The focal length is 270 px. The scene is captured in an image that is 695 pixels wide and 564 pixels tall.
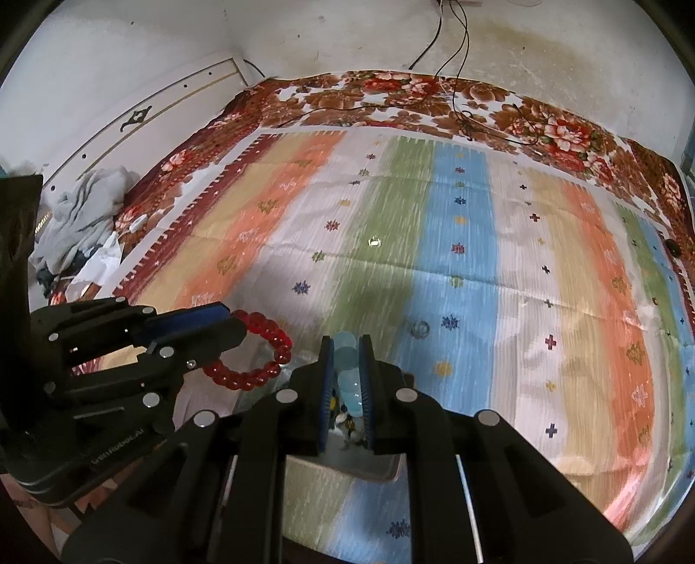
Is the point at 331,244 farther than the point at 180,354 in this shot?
Yes

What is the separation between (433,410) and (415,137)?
0.639 meters

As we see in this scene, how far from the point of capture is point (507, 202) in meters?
0.408

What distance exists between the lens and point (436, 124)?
2.005ft

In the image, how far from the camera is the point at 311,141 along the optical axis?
590 millimetres

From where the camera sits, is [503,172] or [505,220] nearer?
[505,220]

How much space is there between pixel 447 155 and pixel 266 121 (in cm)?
57.3

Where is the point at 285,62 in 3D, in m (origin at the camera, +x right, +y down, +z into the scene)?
(-0.275, -0.964, 0.861)

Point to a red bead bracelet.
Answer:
[256, 354]

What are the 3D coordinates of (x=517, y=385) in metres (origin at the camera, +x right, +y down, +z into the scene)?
(0.186, 0.115, 0.232)

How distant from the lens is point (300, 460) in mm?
214

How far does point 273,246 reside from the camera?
38.7cm

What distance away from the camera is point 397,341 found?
11.33 inches

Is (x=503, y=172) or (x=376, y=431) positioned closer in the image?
(x=376, y=431)

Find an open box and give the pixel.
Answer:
(369, 463)

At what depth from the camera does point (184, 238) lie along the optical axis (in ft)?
1.404

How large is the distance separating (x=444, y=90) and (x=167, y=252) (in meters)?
0.939

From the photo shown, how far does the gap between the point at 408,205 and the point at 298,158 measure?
0.287 meters

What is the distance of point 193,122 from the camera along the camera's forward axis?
768 mm
